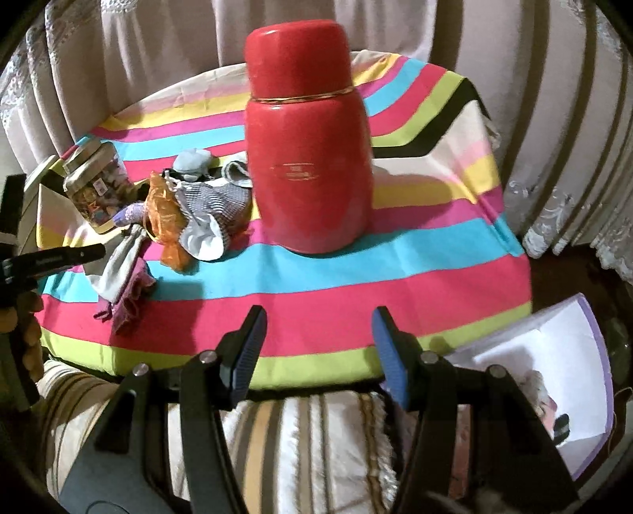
- What's the distance from my viewpoint to the spot at 207,267 (metres)?
- 0.273 meters.
- Give me the direct distance from the spot at 207,267 to the tall red flask at 308,150. Measure in metres.
- 0.187 meters.
- Which is nearer to the camera, would you say: the tall red flask at 308,150 or the striped cushion at 317,435?
- The striped cushion.
- how far away is the spot at 332,99 from the camera in this shot
Measure in metres.
- 0.159 meters.
- In three-dimensional space, how far apart are the striped cushion at 317,435 and the spot at 128,233 (metres)?
- 0.363 meters.
